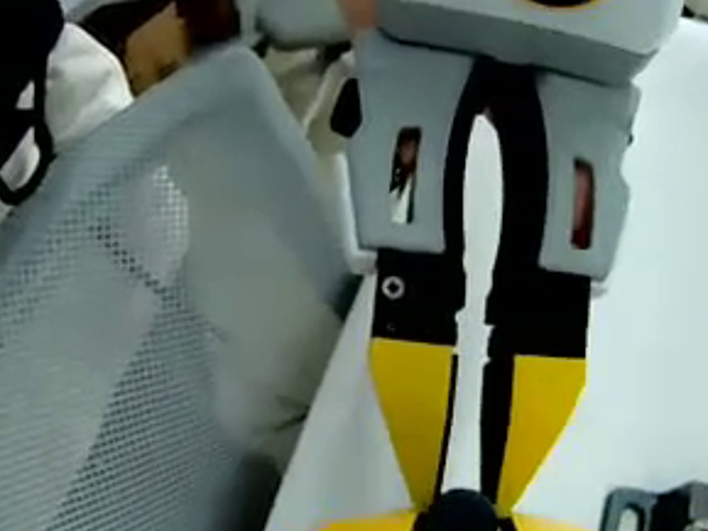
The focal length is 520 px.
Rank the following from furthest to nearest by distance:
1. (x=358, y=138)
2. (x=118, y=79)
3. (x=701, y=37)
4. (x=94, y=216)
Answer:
(x=701, y=37), (x=118, y=79), (x=94, y=216), (x=358, y=138)

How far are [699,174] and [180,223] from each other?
0.398 m

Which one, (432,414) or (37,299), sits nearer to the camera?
(432,414)

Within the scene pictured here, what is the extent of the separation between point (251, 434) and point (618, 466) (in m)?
0.210

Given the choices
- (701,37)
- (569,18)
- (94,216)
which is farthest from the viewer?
(701,37)

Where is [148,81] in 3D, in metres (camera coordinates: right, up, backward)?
(-0.627, 0.530, -1.390)

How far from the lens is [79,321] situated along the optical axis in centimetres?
22.0

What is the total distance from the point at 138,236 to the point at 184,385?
0.274 feet

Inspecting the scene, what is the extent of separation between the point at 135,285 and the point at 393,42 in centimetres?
18.1

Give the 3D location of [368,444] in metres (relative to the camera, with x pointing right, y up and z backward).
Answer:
(0.006, -0.094, -0.264)

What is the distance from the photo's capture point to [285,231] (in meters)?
0.308

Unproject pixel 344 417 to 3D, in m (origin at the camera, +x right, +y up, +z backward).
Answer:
(-0.007, -0.082, -0.275)

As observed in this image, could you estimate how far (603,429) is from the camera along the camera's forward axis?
0.251m

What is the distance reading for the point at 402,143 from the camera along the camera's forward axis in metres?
0.137

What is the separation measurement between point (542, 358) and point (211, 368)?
0.690 ft

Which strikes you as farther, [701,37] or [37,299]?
[701,37]

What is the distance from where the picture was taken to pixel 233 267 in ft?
0.967

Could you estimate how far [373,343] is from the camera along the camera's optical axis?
0.420ft

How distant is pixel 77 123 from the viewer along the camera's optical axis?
218 mm

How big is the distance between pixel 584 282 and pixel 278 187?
0.205 m

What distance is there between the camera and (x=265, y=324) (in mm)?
311

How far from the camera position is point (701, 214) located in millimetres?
338

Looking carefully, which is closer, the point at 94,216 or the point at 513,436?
the point at 513,436
